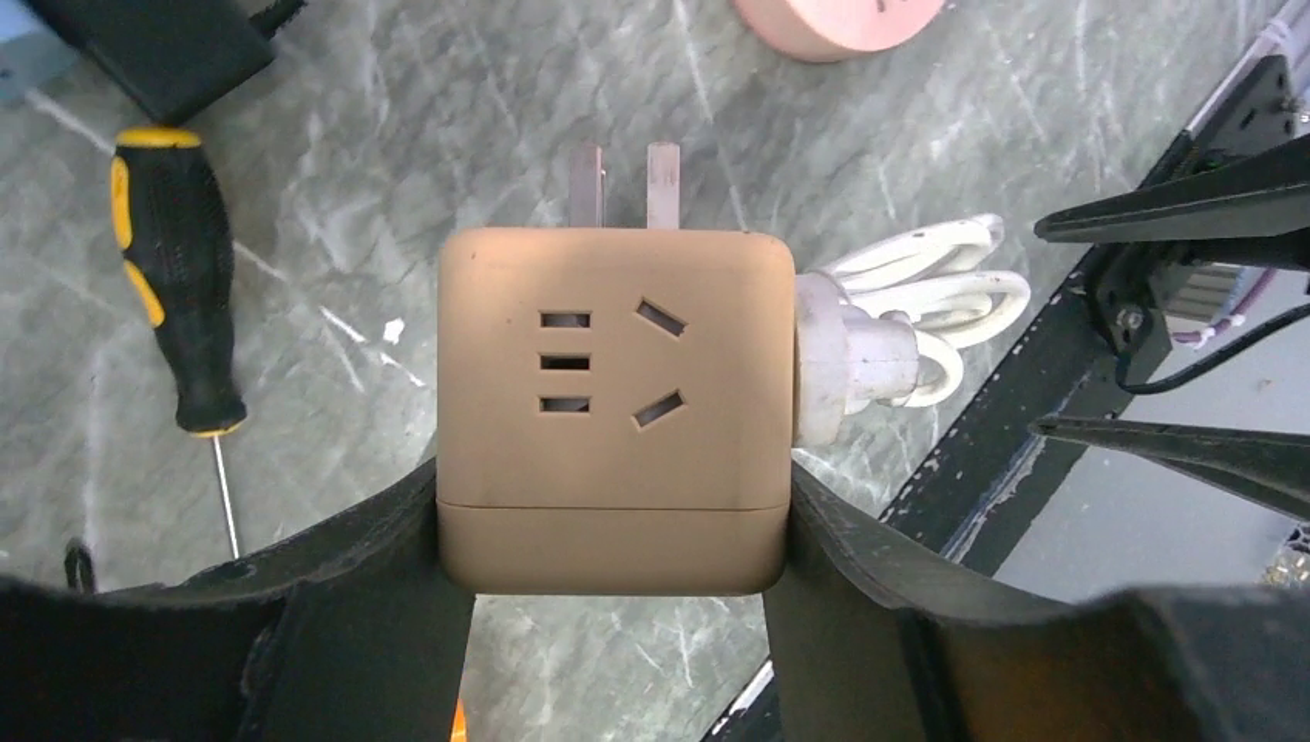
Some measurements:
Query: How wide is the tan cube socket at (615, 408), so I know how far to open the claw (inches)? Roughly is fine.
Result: roughly 2in
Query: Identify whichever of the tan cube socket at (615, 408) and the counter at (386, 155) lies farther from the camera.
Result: the counter
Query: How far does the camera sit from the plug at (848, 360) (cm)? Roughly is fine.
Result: roughly 11cm
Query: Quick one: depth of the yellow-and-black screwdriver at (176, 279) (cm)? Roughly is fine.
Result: roughly 17cm
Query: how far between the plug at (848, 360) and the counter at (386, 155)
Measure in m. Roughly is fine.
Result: roughly 0.17m
